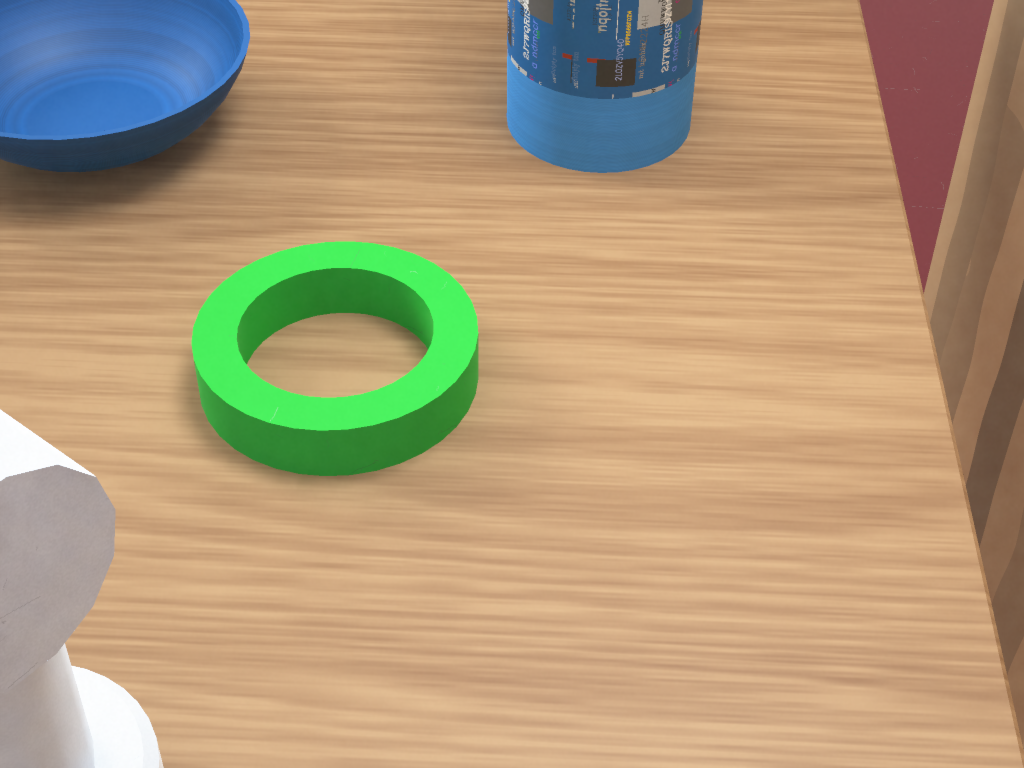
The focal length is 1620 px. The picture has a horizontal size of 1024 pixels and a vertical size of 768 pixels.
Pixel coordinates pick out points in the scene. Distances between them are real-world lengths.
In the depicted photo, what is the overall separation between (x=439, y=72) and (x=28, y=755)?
0.46 meters

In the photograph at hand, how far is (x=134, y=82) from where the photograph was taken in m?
0.79

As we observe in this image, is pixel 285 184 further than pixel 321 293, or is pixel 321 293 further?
pixel 285 184

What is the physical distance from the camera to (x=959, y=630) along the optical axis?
0.55 metres

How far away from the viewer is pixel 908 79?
2484mm

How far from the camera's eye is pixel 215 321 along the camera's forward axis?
2.067 feet

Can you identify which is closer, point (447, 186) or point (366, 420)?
point (366, 420)

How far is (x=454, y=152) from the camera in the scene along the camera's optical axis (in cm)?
75.5

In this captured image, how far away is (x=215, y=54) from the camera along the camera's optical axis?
2.541 feet

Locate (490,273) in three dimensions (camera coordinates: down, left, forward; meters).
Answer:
(-0.047, 0.009, 0.691)

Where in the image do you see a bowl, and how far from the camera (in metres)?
(112, 77), 0.791 metres

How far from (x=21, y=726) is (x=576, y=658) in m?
0.19

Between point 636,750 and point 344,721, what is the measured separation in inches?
3.72

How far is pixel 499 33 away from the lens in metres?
0.83

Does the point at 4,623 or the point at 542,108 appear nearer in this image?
the point at 4,623

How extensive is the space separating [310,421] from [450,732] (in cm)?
13.2

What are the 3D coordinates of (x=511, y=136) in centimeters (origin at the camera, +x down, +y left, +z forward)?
(-11.7, 0.0, 76.5)

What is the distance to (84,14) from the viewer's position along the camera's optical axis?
0.80 m
